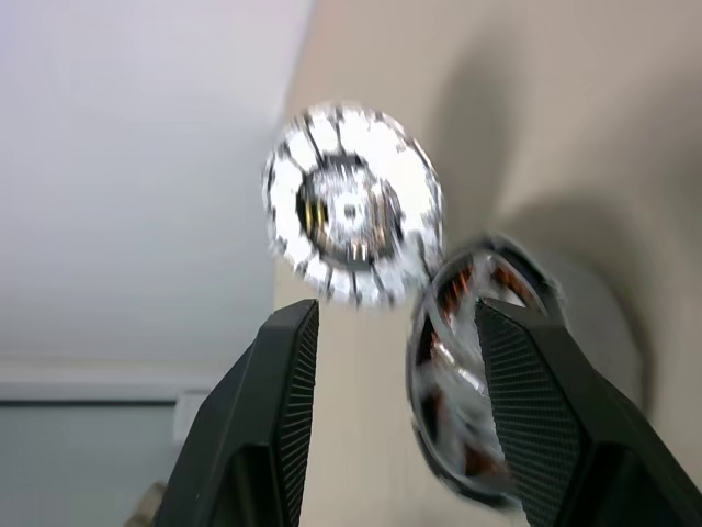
Depth estimate for the spot at pixel (642, 265), please. (Unit: meters) Reply in plain English. -> The spot at pixel (642, 265) sits about 0.125 m away.
Depth estimate for the spot at pixel (502, 313), please. (Unit: meters) Reply in plain English. -> The spot at pixel (502, 313) sits about 0.092 m away.
Depth estimate for the spot at pixel (541, 424), please. (Unit: meters) Reply in plain English. -> The spot at pixel (541, 424) sits about 0.071 m away.
Depth estimate for the spot at pixel (646, 336), please. (Unit: meters) Reply in plain English. -> The spot at pixel (646, 336) sits about 0.122 m away.
Depth estimate for the spot at pixel (648, 368), please. (Unit: meters) Reply in plain English. -> The spot at pixel (648, 368) sits about 0.120 m away.
Depth estimate for the spot at pixel (614, 147), please. (Unit: meters) Reply in plain English. -> The spot at pixel (614, 147) sits about 0.138 m away.
The spot at pixel (646, 336) is how far from the spot at pixel (541, 424) in meters? Reply in plain English. -> Just about 0.073 m.
